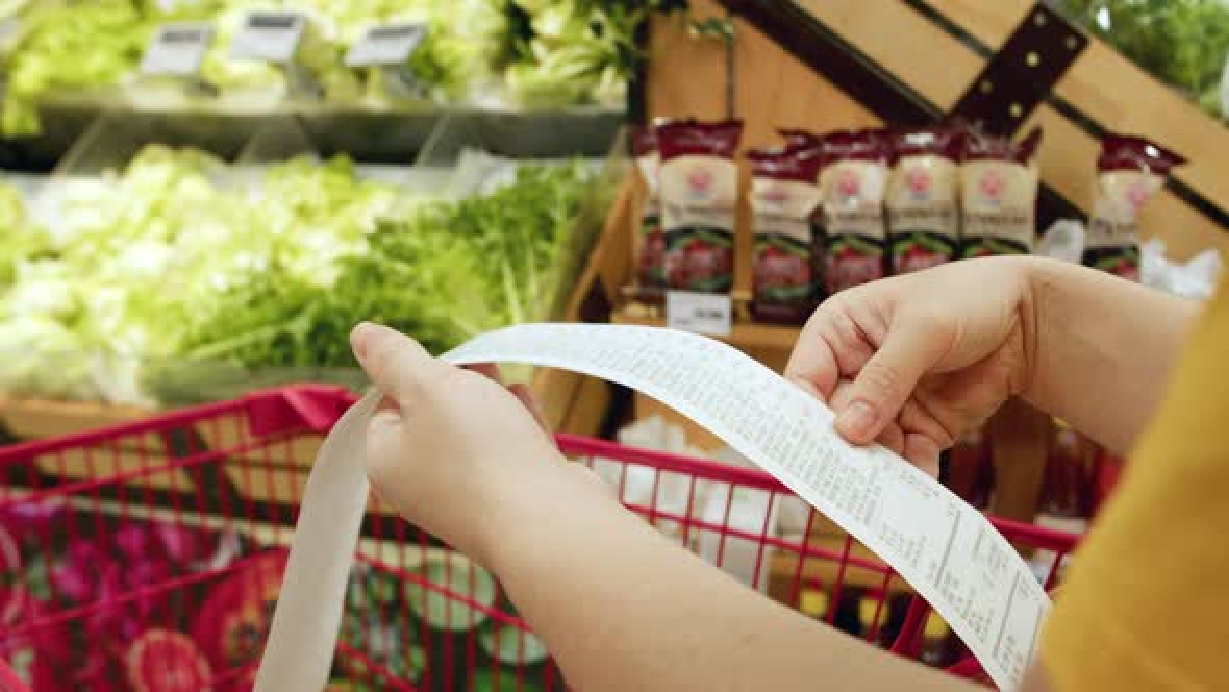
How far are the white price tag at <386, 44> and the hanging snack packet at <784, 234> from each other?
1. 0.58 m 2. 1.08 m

1.

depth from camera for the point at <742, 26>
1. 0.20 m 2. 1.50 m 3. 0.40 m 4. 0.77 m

2.

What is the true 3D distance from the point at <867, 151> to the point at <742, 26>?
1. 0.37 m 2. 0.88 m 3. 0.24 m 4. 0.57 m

3.

